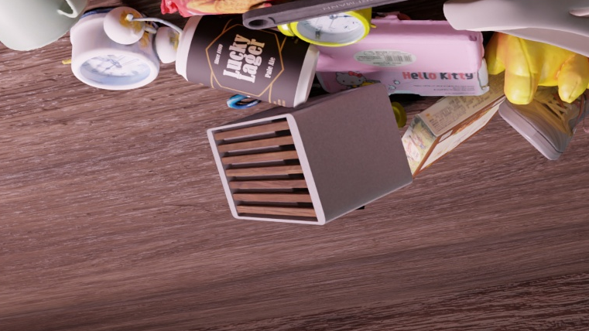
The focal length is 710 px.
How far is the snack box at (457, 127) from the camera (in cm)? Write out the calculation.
Edges: (405, 152), (503, 82)
Physical size ≈ 15.5 cm
Apparent size = √((503 − 405)² + (152 − 82)²) = 120 px
Distance = focal length × physical size / apparent size = 710 × 15.5 / 120 = 91.7 cm
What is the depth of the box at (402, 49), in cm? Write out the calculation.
Edges: (319, 51), (484, 59)
Physical size ≈ 18.2 cm
Apparent size = √((484 − 319)² + (59 − 51)²) = 165 px
Distance = focal length × physical size / apparent size = 710 × 18.2 / 165 = 78.3 cm
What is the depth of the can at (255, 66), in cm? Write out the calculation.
Edges: (180, 39), (315, 75)
Physical size ≈ 14.0 cm
Apparent size = √((315 − 180)² + (75 − 39)²) = 140 px
Distance = focal length × physical size / apparent size = 710 × 14.0 / 140 = 71.0 cm
